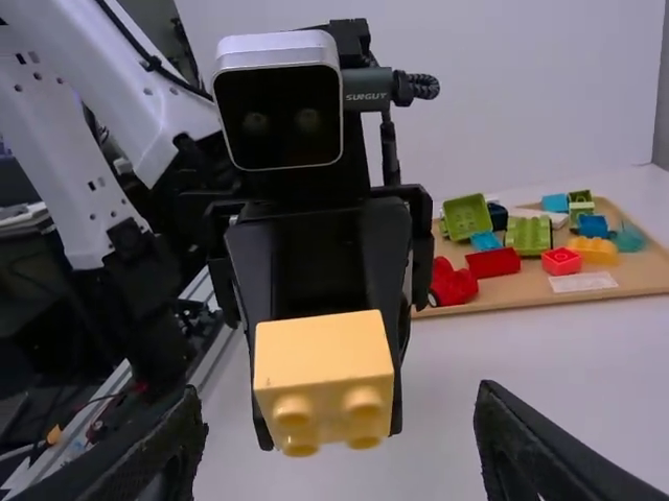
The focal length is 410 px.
Operator: How far is the fingertip position from the yellow lego block @ (324, 378)? A rough figure will do. Tell me briefly.
Robot: Around 8 mm, I'd say.
